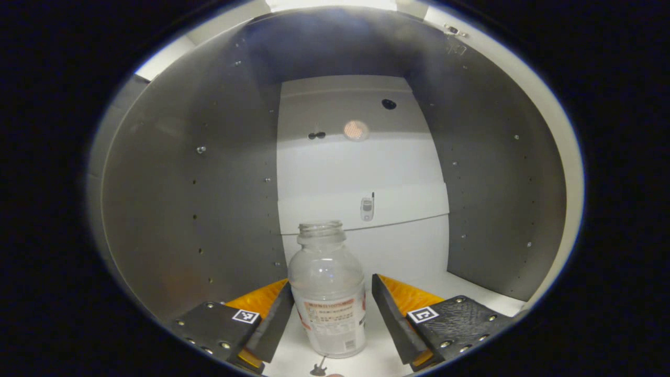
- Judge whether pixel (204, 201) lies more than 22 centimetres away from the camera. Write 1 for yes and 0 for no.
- 0
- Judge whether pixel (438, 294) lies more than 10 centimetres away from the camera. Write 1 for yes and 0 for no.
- 1
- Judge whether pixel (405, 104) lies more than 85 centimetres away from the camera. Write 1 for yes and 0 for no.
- 0
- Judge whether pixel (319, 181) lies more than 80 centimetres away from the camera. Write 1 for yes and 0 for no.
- 0
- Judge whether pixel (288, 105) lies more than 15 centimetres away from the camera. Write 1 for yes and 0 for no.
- 1
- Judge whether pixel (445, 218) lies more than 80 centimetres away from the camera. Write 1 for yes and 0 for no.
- 0
